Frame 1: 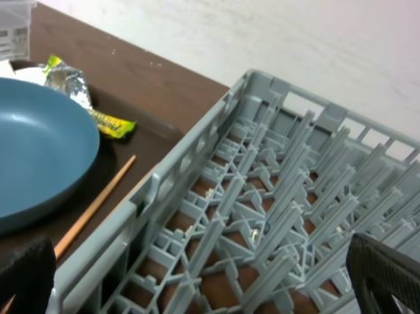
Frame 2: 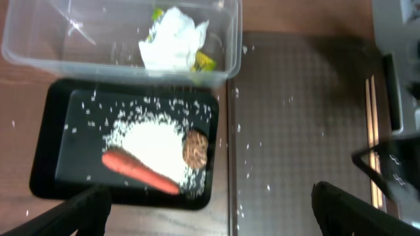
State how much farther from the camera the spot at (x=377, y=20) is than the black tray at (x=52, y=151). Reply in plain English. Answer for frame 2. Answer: The front-to-back separation from the black tray at (x=52, y=151) back to the spot at (x=377, y=20) is 76 mm.
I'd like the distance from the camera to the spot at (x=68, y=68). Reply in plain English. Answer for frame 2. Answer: Seen from the camera, the spot at (x=68, y=68) lies at a depth of 295 mm.
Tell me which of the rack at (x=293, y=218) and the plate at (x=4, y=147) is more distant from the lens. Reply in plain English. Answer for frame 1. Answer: Comparing the plate at (x=4, y=147) and the rack at (x=293, y=218), the more distant object is the plate.
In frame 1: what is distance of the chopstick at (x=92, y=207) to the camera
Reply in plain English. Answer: From where the picture was taken, the chopstick at (x=92, y=207) is about 272 mm away.
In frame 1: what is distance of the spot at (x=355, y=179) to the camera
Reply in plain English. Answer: The camera sees the spot at (x=355, y=179) at a depth of 435 mm.
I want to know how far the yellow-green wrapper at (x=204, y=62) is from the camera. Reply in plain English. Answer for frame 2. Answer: The camera is separated from the yellow-green wrapper at (x=204, y=62) by 386 mm.
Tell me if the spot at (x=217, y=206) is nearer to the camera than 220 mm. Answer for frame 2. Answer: No.
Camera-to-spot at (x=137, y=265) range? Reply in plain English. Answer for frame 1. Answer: The spot at (x=137, y=265) has a depth from the camera of 234 mm.
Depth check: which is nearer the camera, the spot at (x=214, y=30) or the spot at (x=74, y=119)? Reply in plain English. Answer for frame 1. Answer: Comparing how far the spot at (x=214, y=30) and the spot at (x=74, y=119) are from the camera, the nearer is the spot at (x=74, y=119).
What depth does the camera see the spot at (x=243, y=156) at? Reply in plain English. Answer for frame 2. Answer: The camera sees the spot at (x=243, y=156) at a depth of 374 mm.
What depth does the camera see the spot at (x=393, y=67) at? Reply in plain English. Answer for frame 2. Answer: Seen from the camera, the spot at (x=393, y=67) lies at a depth of 386 mm.
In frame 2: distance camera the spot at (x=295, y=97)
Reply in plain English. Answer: From the lens, the spot at (x=295, y=97) is about 395 mm away.
